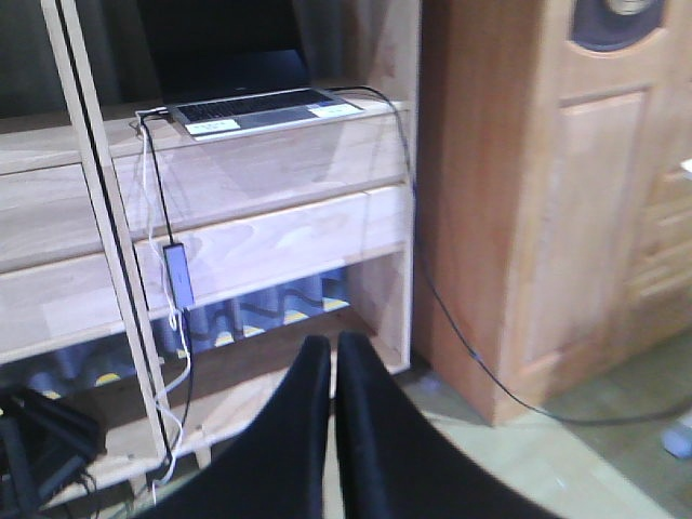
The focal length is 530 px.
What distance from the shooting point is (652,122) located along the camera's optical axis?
3.728 ft

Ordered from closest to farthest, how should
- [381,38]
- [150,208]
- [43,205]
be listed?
[43,205]
[150,208]
[381,38]

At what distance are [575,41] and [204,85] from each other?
67.9 cm

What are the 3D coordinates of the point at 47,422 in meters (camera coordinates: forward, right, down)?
(1.049, -0.556, 0.359)

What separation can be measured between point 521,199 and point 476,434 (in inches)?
21.29

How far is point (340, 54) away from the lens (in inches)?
50.42

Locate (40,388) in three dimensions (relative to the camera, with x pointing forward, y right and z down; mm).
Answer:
(1169, -634, 328)

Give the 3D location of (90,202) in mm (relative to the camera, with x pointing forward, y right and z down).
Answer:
(854, -386, -55)

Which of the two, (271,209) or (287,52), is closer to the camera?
(271,209)

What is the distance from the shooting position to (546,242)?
1124 millimetres

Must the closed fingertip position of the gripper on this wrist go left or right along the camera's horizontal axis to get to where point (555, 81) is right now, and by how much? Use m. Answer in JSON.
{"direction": "right", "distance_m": 0.392}

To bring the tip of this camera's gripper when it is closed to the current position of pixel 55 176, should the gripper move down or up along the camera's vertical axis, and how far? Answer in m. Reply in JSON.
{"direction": "up", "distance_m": 0.123}

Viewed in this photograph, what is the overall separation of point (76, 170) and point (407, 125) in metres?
0.602

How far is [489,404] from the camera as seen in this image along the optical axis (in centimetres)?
119.7

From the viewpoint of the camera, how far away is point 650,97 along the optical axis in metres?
1.099

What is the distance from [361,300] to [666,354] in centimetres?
85.3

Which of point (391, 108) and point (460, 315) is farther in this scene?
point (460, 315)

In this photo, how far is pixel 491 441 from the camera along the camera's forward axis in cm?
118.0

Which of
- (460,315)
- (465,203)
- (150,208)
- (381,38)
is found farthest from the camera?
(460,315)

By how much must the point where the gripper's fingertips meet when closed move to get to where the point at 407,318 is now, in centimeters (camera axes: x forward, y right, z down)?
(105.5, 16.2, 14.8)

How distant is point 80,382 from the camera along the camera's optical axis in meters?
1.274

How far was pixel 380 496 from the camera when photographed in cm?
6.1

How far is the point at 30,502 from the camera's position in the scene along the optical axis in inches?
39.23

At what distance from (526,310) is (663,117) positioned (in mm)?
503

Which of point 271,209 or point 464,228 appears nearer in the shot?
point 271,209

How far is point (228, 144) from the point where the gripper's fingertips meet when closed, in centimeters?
83.9

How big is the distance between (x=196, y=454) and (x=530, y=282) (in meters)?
0.844
